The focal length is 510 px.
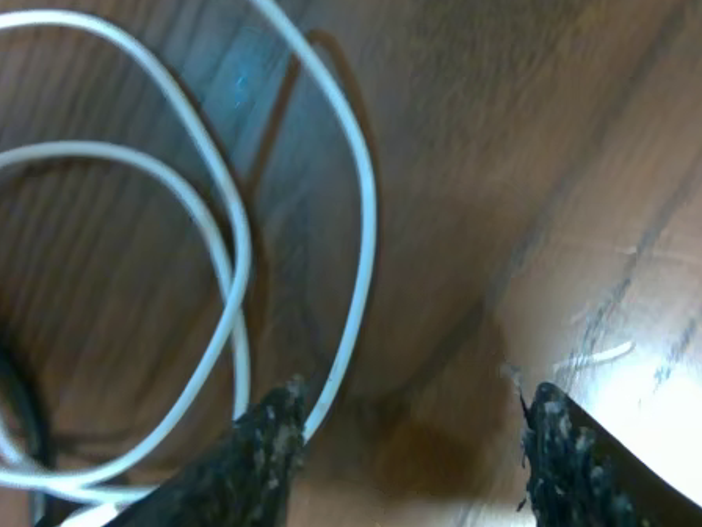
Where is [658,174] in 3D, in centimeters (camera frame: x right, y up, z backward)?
(6.4, 1.8, -9.8)

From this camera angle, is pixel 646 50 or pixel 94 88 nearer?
pixel 646 50

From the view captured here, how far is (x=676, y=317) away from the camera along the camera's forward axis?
3.88 inches

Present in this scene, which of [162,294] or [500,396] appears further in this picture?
[162,294]

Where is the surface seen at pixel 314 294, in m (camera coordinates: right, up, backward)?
(-0.008, -0.007, -0.119)

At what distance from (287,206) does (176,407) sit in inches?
2.20

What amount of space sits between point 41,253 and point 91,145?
3.1cm

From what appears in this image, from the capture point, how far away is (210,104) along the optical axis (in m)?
0.123

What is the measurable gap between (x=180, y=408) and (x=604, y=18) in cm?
13.0

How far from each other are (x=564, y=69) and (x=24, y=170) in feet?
0.437

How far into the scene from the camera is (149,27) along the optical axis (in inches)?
4.98

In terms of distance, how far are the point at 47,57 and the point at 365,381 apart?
0.369 ft

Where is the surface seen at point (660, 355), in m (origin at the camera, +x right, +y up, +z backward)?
(0.065, -0.019, -0.100)

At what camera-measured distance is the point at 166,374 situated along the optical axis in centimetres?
13.0

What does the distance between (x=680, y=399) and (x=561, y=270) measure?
3.6 centimetres

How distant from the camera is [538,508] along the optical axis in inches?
3.52

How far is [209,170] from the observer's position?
0.124 meters

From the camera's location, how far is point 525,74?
0.342 feet

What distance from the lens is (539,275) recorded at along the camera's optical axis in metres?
0.105

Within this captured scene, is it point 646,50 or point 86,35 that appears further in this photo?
point 86,35

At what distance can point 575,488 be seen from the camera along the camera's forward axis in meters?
0.074
